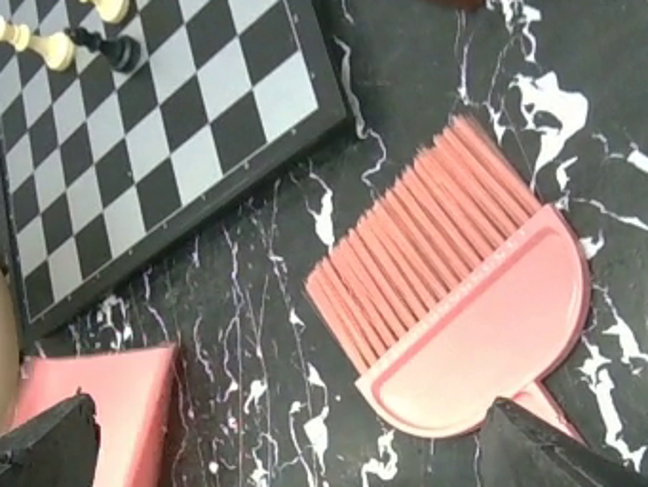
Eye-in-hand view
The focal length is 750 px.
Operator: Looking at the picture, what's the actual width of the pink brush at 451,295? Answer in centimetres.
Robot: Somewhere near 11.9 cm.
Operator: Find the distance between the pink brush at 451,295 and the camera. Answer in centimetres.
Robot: It's roughly 32.7 cm from the lens.
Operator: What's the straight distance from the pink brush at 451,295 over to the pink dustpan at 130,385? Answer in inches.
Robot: It comes to 8.3 in.
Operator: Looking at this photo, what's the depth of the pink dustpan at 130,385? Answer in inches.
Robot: Maybe 17.5 in.
